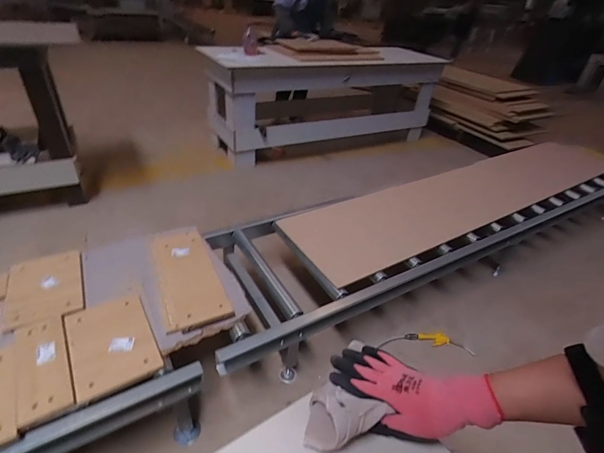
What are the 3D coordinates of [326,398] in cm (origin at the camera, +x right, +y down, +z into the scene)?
(3.1, 21.6, 43.6)

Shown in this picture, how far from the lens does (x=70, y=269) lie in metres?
1.190

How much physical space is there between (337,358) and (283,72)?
2369 mm

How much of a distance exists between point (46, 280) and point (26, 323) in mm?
161

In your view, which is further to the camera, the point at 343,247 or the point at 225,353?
the point at 343,247

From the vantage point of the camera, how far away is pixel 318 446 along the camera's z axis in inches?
15.59

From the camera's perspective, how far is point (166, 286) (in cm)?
112.5

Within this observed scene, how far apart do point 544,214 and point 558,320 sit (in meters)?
0.564

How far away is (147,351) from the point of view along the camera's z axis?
96.1 cm

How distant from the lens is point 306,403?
439 millimetres

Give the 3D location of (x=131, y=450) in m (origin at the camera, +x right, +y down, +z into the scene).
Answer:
(-0.519, 0.682, 1.062)

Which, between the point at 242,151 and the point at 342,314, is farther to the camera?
the point at 242,151

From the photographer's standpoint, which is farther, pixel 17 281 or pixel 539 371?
pixel 17 281

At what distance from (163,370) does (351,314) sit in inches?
25.21

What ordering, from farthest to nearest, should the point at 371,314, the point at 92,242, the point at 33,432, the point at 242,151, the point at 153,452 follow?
the point at 242,151, the point at 92,242, the point at 371,314, the point at 153,452, the point at 33,432

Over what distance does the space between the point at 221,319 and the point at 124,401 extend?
0.318m

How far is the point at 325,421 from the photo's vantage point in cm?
41.9

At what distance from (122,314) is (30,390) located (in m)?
0.267

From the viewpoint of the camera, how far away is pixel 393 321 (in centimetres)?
159.6

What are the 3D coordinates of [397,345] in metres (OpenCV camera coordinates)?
(0.398, 0.498, 1.455)

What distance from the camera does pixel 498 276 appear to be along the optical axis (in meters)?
1.899

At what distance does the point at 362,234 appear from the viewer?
2.275m

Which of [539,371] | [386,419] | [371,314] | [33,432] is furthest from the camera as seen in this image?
[371,314]
